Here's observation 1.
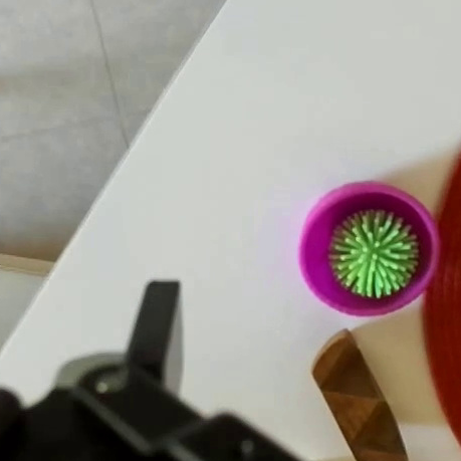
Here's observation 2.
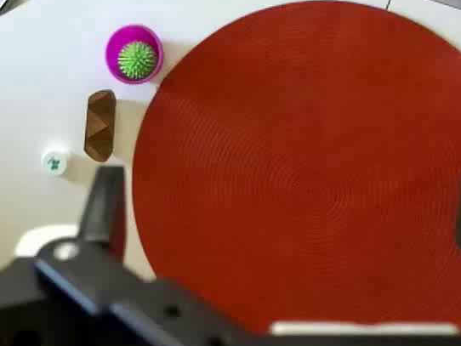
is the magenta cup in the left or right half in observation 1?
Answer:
right
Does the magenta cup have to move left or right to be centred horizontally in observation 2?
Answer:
right
